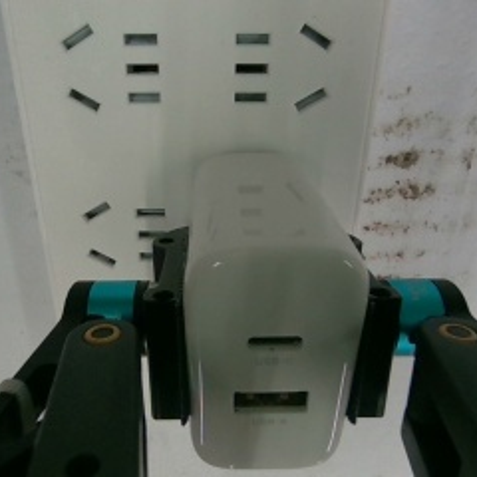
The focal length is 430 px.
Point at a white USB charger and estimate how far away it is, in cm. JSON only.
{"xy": [275, 328], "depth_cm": 6.9}
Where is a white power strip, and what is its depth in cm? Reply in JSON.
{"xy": [185, 128], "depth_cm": 10.5}
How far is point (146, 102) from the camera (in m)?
0.103
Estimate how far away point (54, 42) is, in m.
0.097
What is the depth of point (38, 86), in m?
0.101
